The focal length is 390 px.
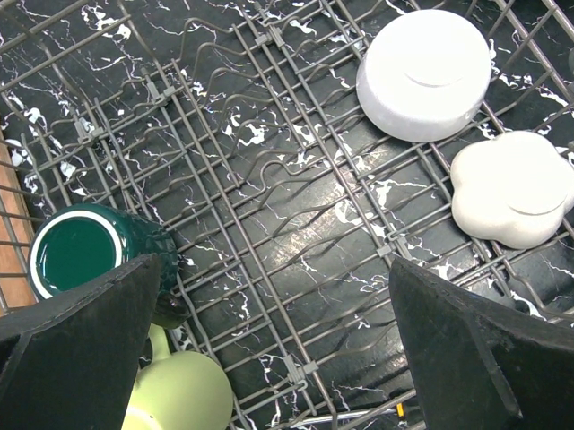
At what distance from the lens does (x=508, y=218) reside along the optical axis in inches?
11.40

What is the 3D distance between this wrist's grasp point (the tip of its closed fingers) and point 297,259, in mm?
199

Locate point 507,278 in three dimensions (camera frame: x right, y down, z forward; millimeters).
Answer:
(184, 53, 324)

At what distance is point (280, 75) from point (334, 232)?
15.9 centimetres

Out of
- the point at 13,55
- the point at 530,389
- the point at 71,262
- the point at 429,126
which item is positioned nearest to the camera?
the point at 530,389

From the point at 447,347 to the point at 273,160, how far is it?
0.918ft

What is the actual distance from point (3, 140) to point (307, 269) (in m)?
0.335

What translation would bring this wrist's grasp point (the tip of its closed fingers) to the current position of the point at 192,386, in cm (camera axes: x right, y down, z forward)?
(-6.4, 10.7, 13.2)

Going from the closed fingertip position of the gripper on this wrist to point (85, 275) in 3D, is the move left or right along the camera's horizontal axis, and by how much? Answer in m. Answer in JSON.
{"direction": "left", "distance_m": 0.137}

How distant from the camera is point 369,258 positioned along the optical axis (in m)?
0.338

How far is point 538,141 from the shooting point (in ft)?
0.977

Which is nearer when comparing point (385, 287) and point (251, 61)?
point (385, 287)

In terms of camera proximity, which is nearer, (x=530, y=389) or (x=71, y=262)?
(x=530, y=389)

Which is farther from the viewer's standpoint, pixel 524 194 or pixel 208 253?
pixel 208 253

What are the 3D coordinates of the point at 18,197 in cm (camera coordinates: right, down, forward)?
(-27.2, -1.8, 38.3)

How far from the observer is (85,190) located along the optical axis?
38.3 cm

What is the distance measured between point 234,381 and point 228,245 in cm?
11.9

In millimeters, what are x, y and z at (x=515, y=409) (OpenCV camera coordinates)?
(43, 37, 73)

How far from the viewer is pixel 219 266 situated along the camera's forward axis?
1.160 ft

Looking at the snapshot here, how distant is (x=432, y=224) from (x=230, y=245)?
178 mm

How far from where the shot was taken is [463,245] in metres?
0.330

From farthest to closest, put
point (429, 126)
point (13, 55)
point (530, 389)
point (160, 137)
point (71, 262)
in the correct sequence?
point (13, 55) → point (160, 137) → point (429, 126) → point (71, 262) → point (530, 389)

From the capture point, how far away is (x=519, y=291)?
32.1 centimetres

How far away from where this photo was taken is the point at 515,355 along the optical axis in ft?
0.242

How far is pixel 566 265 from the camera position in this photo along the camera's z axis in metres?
0.320

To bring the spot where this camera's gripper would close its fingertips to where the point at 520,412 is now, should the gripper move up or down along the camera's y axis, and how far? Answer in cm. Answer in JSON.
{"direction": "down", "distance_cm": 1.8}

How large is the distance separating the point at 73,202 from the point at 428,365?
1.232 ft
